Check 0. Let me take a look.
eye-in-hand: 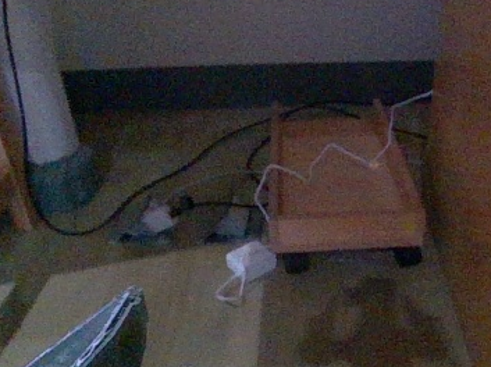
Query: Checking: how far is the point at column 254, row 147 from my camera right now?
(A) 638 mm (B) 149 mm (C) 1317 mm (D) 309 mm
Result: C
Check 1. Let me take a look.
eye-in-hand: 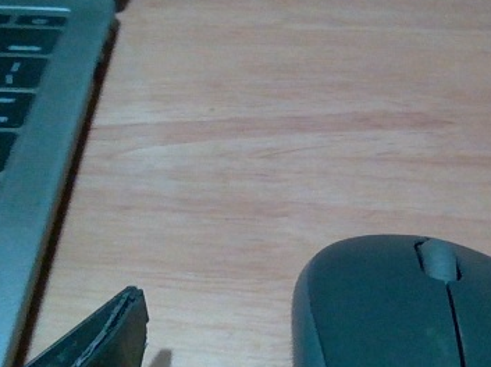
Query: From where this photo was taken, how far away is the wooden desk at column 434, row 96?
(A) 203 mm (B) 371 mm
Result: A
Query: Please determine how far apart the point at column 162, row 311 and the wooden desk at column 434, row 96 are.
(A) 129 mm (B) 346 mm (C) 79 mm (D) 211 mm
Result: A
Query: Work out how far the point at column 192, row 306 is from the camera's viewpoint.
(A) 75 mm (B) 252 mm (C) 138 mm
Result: C
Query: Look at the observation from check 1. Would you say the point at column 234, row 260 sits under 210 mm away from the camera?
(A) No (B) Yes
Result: B
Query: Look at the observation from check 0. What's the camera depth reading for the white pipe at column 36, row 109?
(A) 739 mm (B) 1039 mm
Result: B
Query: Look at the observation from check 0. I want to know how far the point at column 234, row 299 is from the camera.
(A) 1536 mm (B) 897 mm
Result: B
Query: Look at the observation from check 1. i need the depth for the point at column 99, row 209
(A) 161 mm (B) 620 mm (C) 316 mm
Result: A
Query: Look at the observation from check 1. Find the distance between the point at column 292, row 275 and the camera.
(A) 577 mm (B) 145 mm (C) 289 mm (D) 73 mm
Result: B
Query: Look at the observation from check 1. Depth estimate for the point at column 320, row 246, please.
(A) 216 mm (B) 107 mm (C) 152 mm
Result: C
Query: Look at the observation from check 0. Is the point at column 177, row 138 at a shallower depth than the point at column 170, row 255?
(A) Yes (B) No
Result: B
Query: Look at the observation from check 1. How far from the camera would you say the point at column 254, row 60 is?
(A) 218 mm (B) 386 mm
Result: A
